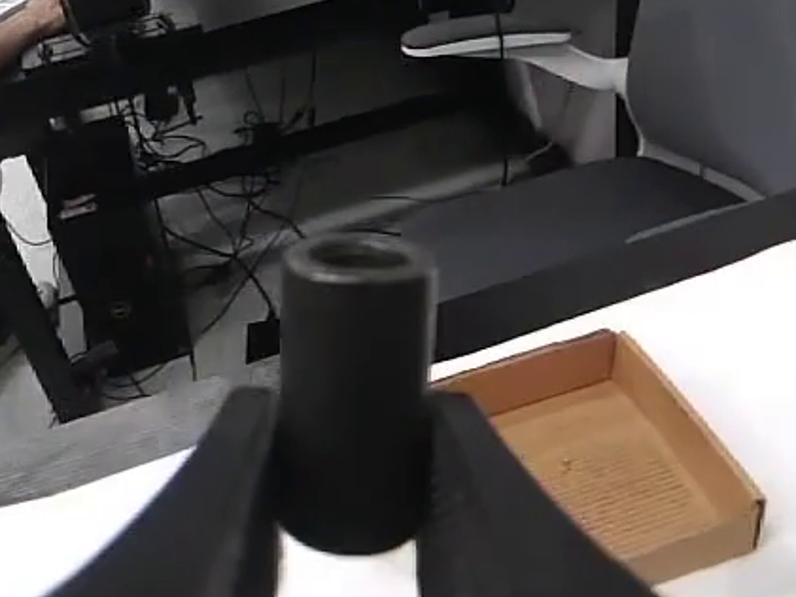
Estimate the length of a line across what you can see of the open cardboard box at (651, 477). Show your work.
Real size ≈ 16.7 cm
Edge pixels: (525, 354), (732, 556)
Size in pixels = √((732 - 525)² + (556 - 354)²) = 289 px
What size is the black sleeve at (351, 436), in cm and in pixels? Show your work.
Real size ≈ 3.6 cm
Edge pixels: (347, 554), (360, 234)
Size in pixels = √((360 - 347)² + (554 - 234)²) = 320 px
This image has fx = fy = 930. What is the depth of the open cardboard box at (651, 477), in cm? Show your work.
Distance from the camera = focal length × real size / size in pixels = 930 × 16.7 / 289 = 53.7 cm
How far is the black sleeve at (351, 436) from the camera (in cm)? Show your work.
Distance from the camera = focal length × real size / size in pixels = 930 × 3.6 / 320 = 10.5 cm
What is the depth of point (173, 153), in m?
2.489
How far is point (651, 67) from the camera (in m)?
1.316
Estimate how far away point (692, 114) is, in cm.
124.5
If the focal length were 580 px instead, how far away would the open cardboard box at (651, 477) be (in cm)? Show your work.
Distance from the camera = focal length × real size / size in pixels = 580 × 16.7 / 289 = 33.5 cm
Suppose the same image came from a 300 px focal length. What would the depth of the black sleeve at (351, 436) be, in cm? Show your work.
Distance from the camera = focal length × real size / size in pixels = 300 × 3.6 / 320 = 3.4 cm
